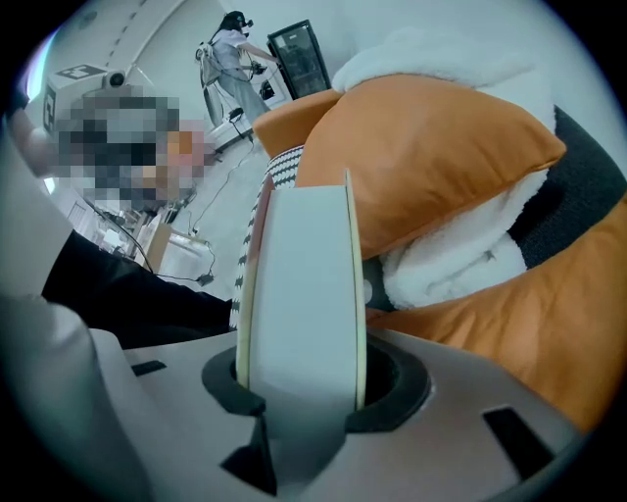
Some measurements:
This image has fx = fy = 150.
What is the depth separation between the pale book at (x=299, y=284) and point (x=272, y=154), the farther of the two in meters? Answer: 0.548 m
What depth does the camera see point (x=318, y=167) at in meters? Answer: 0.252 m
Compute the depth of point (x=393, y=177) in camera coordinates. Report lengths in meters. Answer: 0.132 m
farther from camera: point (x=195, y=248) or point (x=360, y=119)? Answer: point (x=195, y=248)
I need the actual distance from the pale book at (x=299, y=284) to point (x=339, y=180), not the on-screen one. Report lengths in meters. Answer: 0.162 m
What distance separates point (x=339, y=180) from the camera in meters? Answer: 0.191 m
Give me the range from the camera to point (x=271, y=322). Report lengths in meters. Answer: 0.075 m
